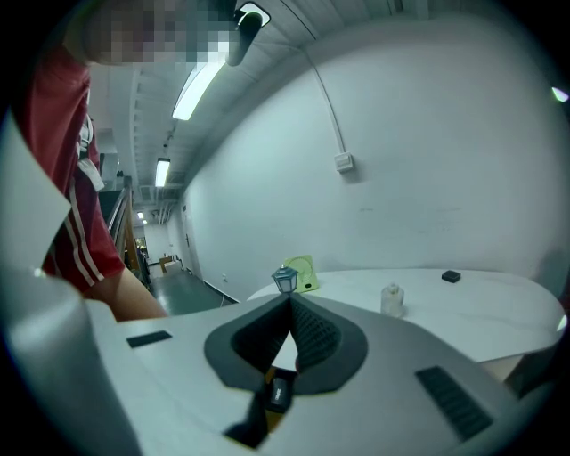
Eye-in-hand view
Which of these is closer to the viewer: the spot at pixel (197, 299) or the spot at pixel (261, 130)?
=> the spot at pixel (261, 130)
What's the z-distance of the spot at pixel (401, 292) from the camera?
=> 29.8 cm
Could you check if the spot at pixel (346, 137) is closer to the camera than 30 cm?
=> no
